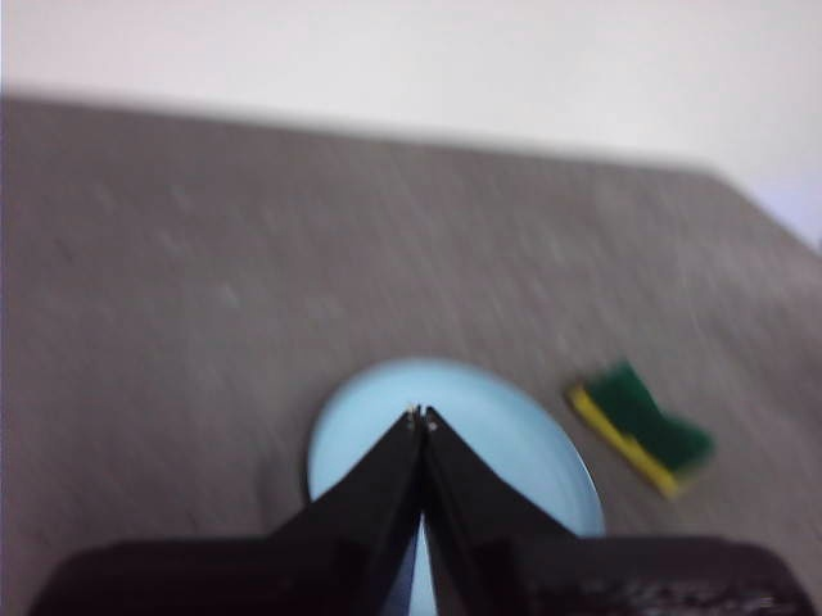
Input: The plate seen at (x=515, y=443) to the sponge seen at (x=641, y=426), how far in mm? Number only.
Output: 117
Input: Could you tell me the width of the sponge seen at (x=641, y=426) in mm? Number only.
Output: 51
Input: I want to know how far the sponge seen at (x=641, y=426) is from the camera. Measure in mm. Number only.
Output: 484
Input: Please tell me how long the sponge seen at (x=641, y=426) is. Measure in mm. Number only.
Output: 114
